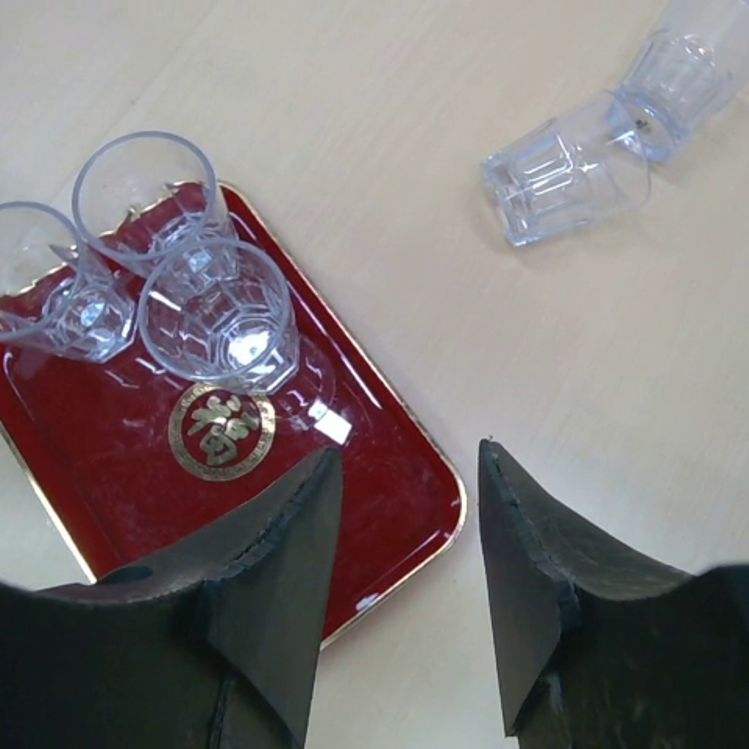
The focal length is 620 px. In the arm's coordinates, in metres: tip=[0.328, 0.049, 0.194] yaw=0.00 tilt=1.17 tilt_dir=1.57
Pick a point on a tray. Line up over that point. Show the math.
Tray: at (326, 507)
Where the gripper would land: (416, 516)
Error right in the picture ≈ -0.015 m
Error up in the picture ≈ -0.013 m
Picture right, in the arm's axes = (cos(yaw), sin(yaw)) = (cos(0.00), sin(0.00)) = (1.000, 0.000)
Picture up, in the arm's axes = (-sin(yaw), cos(yaw)) = (0.000, 1.000)
Move = error right × picture right + error up × picture up = -0.015 × (1.000, 0.000) + (-0.013) × (0.000, 1.000) = (-0.015, -0.013) m
New position = tip + move = (0.328, 0.049) + (-0.015, -0.013) = (0.313, 0.036) m
Length of the move = √((-0.015)² + (-0.013)²) = 0.01985 m
Already lined up (within 0.02 m)? 0.01985 < 0.02, so yes
